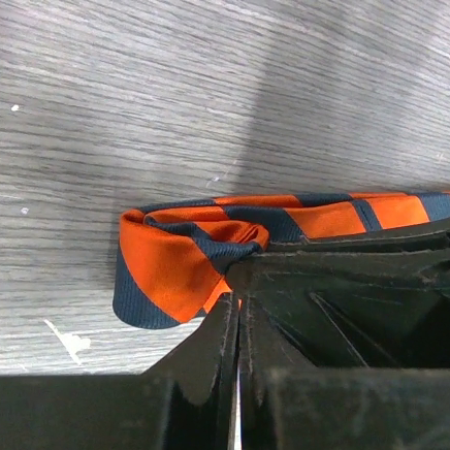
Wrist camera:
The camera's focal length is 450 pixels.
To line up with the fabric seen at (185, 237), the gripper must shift left.
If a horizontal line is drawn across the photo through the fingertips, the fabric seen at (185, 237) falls above it.
